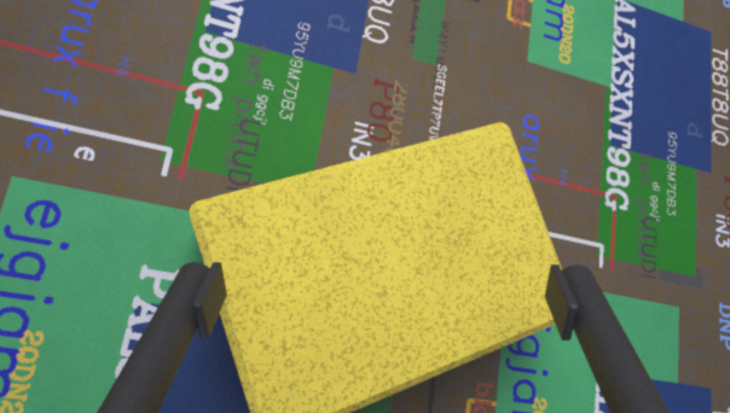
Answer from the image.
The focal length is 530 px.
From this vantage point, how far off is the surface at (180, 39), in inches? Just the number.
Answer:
6.8
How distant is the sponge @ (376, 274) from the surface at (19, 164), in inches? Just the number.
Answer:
4.1
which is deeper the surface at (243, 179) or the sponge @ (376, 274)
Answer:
surface at (243, 179)
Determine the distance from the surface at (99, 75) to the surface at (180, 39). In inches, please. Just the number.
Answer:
1.0
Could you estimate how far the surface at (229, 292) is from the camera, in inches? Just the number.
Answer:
5.1
